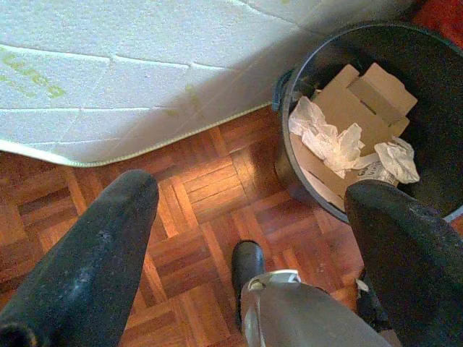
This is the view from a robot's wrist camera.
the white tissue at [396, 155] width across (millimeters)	54
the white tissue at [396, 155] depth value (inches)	19.5
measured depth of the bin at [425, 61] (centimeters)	43.4
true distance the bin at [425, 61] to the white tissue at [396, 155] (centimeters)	15.2
